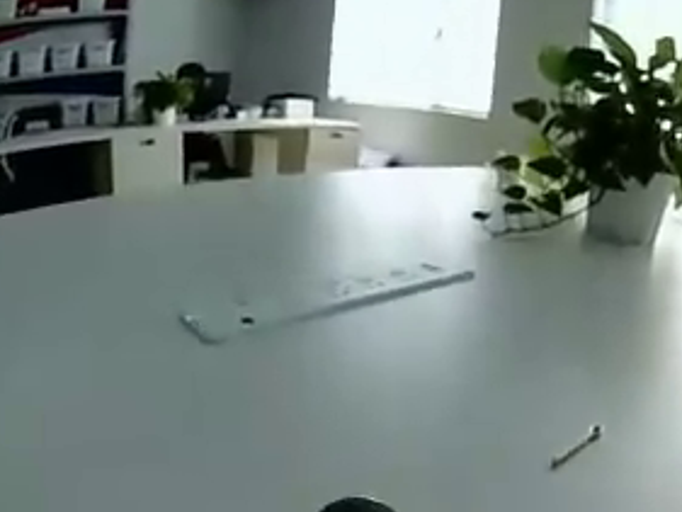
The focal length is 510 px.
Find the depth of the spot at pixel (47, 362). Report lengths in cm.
30.9 cm
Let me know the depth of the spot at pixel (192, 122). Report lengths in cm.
304.1 cm
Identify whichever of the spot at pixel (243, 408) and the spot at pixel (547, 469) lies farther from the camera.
the spot at pixel (243, 408)
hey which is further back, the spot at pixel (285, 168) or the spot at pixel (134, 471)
the spot at pixel (285, 168)
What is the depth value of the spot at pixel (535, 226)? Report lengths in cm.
76.4 cm
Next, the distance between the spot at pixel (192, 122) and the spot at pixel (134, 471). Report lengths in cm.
308.4 cm
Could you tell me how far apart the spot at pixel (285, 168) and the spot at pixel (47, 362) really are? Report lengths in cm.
324.2 cm
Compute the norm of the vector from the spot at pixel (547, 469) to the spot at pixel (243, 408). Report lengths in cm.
17.1 cm
